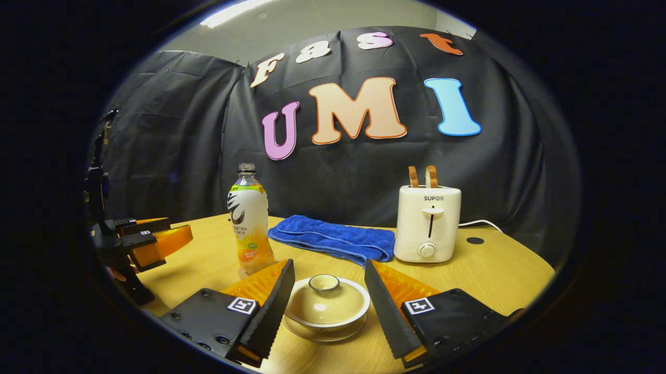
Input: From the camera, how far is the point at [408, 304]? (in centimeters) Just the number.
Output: 6
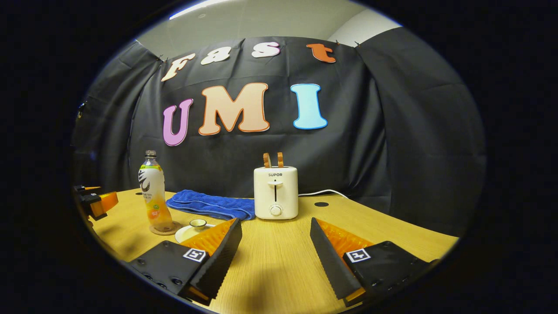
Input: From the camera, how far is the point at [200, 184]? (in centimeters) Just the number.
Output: 75
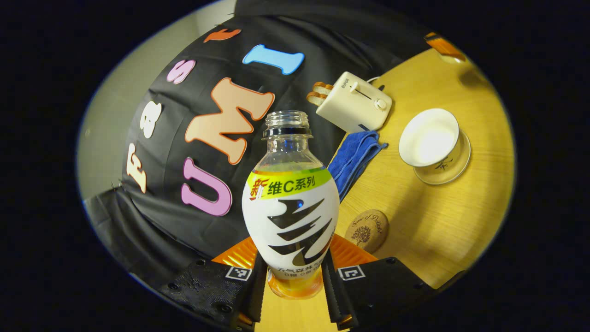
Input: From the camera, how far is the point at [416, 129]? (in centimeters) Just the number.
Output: 16
